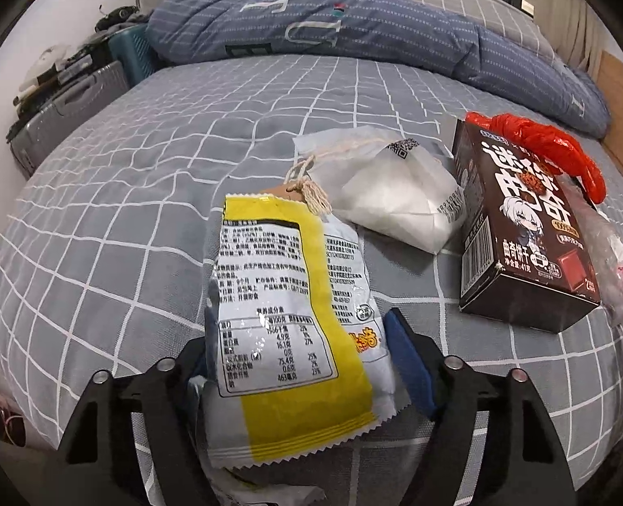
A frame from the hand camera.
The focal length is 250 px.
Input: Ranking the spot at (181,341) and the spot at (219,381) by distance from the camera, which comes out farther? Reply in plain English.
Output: In terms of distance to the camera, between the spot at (181,341) and the spot at (219,381) the larger belongs to the spot at (181,341).
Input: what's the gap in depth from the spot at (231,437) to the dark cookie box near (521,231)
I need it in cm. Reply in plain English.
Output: Subtracting the depth of the spot at (231,437) from that of the dark cookie box near (521,231) gives 2.7 centimeters.
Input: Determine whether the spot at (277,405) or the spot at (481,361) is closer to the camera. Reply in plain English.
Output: Of the two, the spot at (277,405) and the spot at (481,361), the one nearest the camera is the spot at (277,405).
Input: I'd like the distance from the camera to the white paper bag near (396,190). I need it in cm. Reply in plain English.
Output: The scene depth at the white paper bag near (396,190) is 12.6 centimeters.
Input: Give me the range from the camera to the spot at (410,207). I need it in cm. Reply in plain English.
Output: The camera sees the spot at (410,207) at a depth of 12.2 centimeters.
